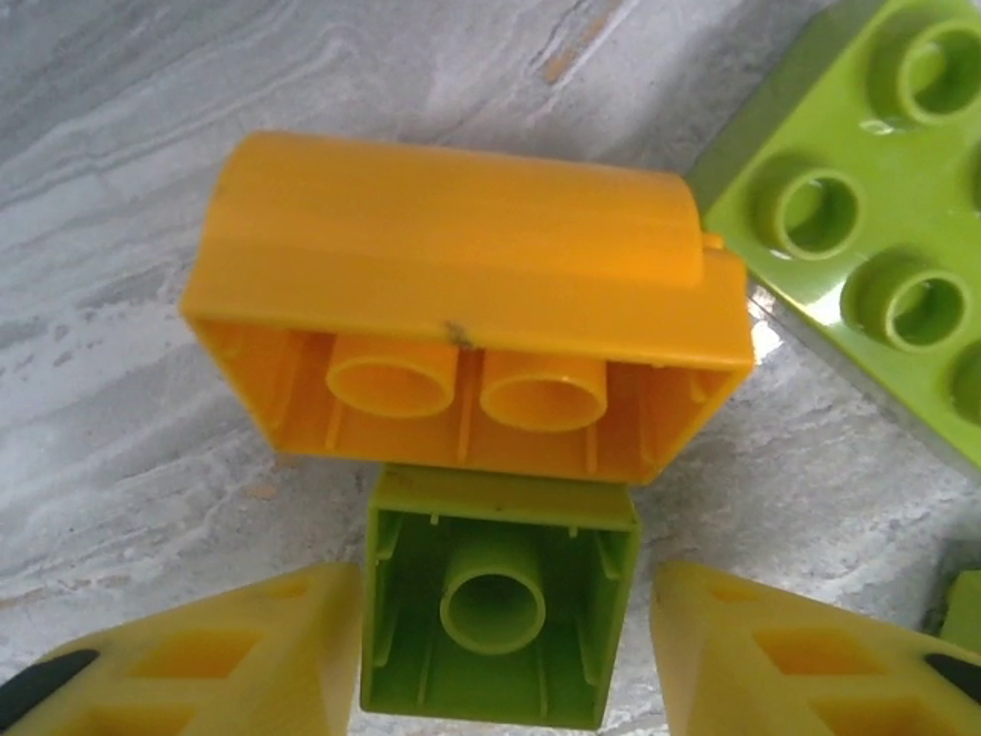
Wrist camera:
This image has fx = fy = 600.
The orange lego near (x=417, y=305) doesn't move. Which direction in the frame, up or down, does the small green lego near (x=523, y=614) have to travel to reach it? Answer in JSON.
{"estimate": "up"}
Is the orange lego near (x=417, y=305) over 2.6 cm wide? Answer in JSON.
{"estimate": true}
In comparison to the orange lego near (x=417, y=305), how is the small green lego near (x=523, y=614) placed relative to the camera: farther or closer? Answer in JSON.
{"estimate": "farther"}
